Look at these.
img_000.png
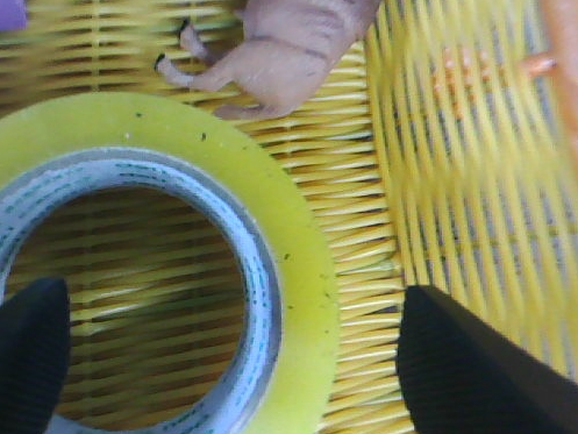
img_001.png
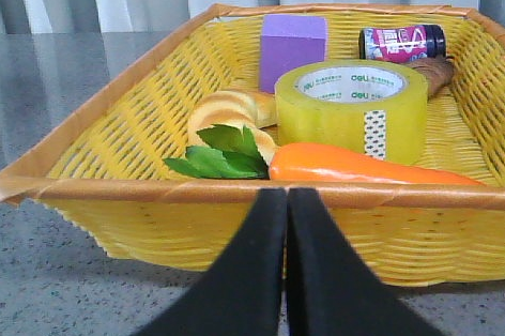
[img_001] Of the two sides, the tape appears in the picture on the right.
